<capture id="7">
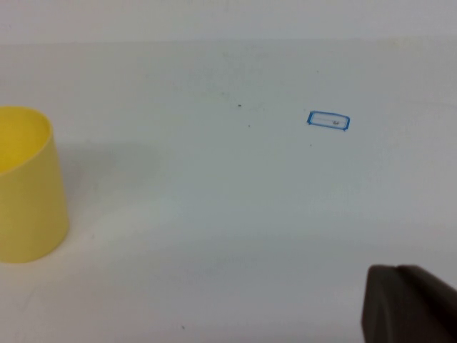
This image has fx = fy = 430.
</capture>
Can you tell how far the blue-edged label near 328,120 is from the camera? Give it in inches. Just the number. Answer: 15.5
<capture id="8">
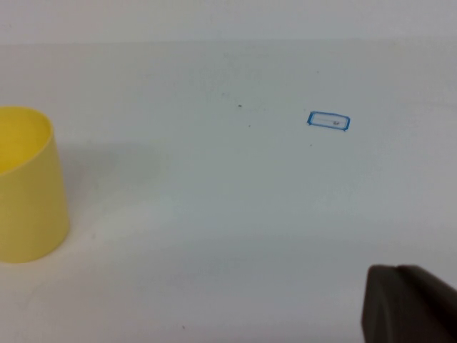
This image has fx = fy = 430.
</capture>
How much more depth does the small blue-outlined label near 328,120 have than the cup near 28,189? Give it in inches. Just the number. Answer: 5.8
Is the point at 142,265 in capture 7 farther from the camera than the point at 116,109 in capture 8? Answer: No.
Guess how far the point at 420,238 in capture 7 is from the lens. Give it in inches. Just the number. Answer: 11.5
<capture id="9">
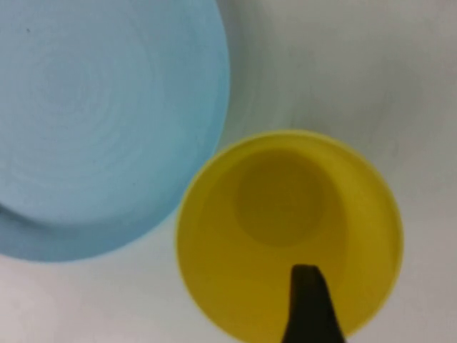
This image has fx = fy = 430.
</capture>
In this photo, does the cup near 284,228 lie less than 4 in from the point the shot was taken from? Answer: No.
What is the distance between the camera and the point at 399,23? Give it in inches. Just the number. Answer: 9.0
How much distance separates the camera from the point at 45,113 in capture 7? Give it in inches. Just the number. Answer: 16.3
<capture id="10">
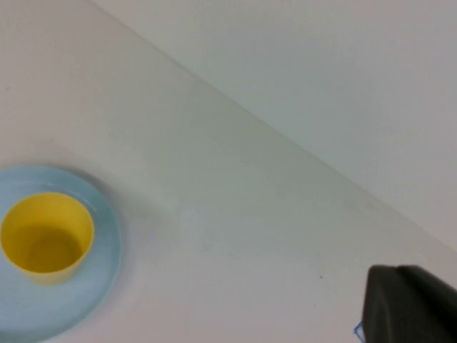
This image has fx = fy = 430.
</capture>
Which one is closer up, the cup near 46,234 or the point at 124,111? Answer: cup near 46,234
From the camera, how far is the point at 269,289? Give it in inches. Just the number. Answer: 19.8
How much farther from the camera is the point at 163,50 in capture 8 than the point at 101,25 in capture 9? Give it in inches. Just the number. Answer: 10.8
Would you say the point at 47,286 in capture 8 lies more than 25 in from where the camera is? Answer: No.
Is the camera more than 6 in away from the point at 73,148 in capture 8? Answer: Yes.
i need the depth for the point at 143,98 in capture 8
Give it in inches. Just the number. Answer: 17.0
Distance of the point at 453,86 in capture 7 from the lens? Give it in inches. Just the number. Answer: 17.0
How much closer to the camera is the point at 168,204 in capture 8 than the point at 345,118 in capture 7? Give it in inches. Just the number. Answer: 3.0
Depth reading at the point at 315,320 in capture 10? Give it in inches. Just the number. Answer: 19.8
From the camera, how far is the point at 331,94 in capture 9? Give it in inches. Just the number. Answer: 9.2
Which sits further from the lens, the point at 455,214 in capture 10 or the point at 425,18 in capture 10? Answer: point at 455,214 in capture 10
